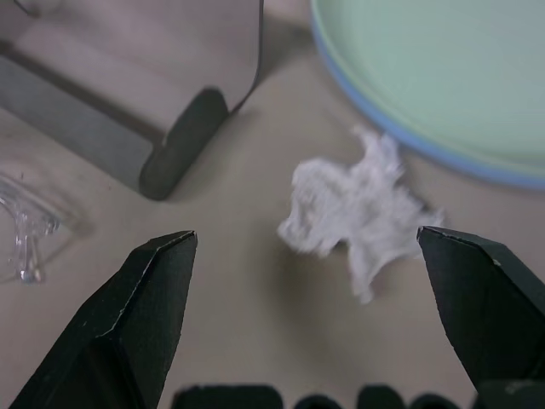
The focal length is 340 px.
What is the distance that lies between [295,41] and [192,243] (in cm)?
11.8

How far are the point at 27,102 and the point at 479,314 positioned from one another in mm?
171

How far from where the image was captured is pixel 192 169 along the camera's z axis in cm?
14.5

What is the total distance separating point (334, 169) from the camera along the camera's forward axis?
0.432 feet

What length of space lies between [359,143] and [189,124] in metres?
0.07

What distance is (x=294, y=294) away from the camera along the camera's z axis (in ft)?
0.40

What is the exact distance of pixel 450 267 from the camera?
0.08m

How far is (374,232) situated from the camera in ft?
0.41

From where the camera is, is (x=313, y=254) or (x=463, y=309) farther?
(x=313, y=254)

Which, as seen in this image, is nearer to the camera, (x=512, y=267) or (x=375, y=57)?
(x=512, y=267)

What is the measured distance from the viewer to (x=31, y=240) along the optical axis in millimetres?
140

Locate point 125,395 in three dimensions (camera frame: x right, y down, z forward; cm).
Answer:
(-2.7, 3.6, 6.3)

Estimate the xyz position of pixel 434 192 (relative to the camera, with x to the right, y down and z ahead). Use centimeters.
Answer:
(6.4, -0.5, 13.1)

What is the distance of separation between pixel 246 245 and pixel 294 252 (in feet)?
0.06

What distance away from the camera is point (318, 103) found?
151 millimetres

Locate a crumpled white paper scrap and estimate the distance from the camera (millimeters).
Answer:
[354, 209], 126 millimeters

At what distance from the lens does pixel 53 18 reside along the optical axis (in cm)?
18.0
